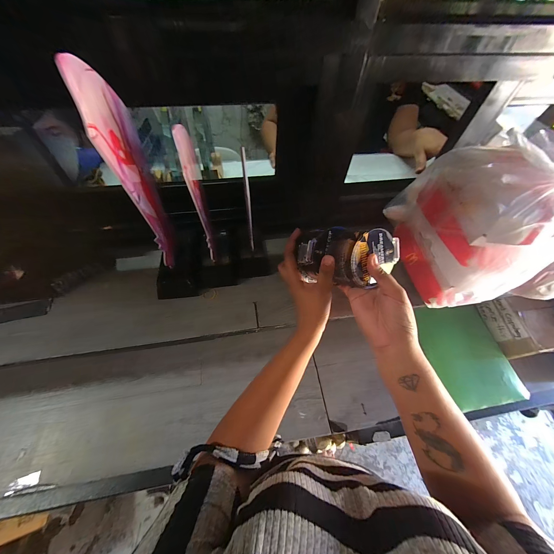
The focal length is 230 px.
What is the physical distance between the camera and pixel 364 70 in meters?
0.292

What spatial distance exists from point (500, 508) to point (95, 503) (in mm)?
1613

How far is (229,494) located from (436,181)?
0.509m

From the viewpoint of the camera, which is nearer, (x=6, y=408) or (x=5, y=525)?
(x=6, y=408)

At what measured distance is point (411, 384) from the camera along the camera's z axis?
0.276 meters

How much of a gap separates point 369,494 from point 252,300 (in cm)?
29.3

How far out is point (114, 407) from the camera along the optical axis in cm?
57.4

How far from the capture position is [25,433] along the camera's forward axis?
1.813ft

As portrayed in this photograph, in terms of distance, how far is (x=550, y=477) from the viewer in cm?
112.7

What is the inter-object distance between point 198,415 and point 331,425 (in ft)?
1.074

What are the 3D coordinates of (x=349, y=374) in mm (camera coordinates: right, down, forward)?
(192, 257, 615)

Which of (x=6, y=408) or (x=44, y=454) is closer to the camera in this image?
(x=44, y=454)

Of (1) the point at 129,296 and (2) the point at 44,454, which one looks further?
(2) the point at 44,454

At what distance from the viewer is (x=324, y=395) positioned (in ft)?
1.938

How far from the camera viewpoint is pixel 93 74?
21.7cm

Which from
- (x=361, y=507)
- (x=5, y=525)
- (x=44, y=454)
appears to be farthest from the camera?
(x=5, y=525)

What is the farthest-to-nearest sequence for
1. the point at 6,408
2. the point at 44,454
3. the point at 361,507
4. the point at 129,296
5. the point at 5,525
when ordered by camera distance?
1. the point at 5,525
2. the point at 6,408
3. the point at 44,454
4. the point at 129,296
5. the point at 361,507

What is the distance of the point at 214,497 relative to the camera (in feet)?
0.758

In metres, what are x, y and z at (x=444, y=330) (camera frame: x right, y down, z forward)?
(0.460, 0.147, 0.640)

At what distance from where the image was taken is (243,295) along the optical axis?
0.427m

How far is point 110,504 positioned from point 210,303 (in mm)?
1398

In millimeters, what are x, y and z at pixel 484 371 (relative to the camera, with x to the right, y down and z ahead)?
(538, 246, 604)

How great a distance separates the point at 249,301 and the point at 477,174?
0.381 m
